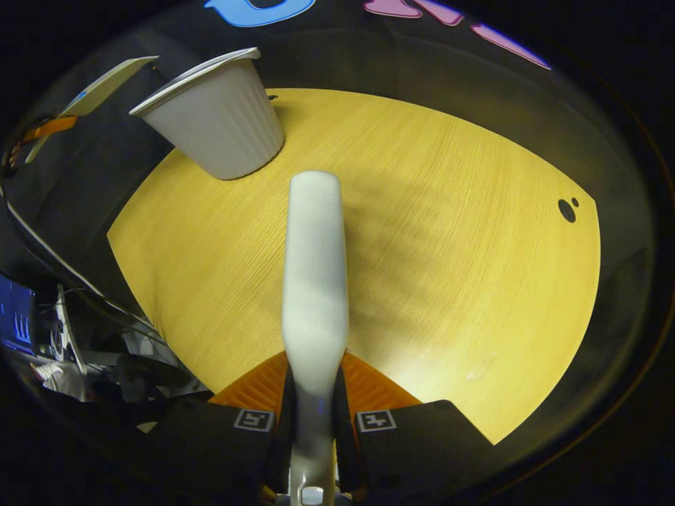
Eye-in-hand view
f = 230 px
Q1. distance from camera to the round wooden table at 437,266? Answer in millimetres. No need to be exact. Return JSON.
A1. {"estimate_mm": 244}

Q2. Which sits closer to the camera, the small broom at 315,275 or the point at 483,164, in this frame? Return JSON.
A2. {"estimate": "small broom at 315,275"}

Q3. In terms of distance from the camera, by what margin does the point at 475,165 exceed the point at 277,407? Answer in millimetres. No need to be exact. Return JSON.
A3. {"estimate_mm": 208}

Q4. If I'm looking through this camera, how far away is the point at 124,268? Answer in millimetres. No need to be exact. Return JSON.
A4. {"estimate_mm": 317}

Q5. distance camera the point at 347,411
Answer in millimetres. No need to be exact. Return JSON.
A5. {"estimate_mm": 72}

